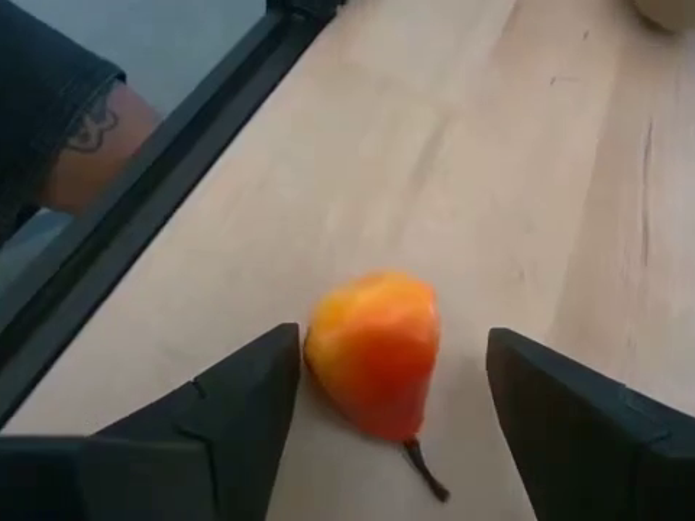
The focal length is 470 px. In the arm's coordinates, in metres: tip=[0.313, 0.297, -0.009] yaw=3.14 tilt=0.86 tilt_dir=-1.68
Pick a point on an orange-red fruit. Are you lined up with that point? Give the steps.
Orange-red fruit: at (374, 356)
Where the gripper would land, going straight down: (402, 342)
Offset right in the picture ≈ -0.008 m
Offset up in the picture ≈ -0.007 m
Picture right, in the arm's axes = (cos(yaw), sin(yaw)) = (cos(3.14), sin(3.14)) = (-1.000, 0.002)
Picture up, in the arm's axes = (-sin(yaw), cos(yaw)) = (-0.002, -1.000)
Move = offset right × picture right + offset up × picture up = -0.008 × (-1.000, 0.002) + (-0.007) × (-0.002, -1.000) = (0.008, 0.007) m
New position = tip + move = (0.313, 0.297) + (0.008, 0.007) = (0.321, 0.304) m
Length of the move = √(0.008² + 0.007²) = 0.011 m
Lined up (within 0.02 m)? 0.011 < 0.02, so yes
